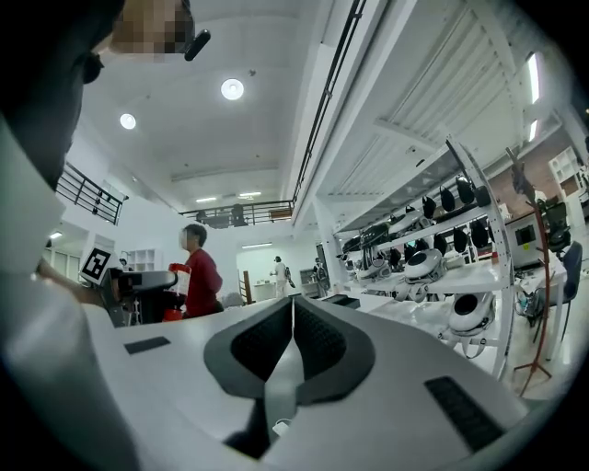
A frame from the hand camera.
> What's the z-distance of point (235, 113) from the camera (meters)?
Depth: 3.3 m.
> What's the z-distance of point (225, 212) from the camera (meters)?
Depth: 5.0 m.
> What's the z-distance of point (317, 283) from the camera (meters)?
Depth: 5.3 m.
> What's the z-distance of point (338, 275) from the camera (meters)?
Depth: 2.1 m.
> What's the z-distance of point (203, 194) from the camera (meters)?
Depth: 6.8 m.
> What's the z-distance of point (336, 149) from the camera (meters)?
Depth: 1.6 m.
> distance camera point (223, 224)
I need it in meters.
Maybe 4.8 m.
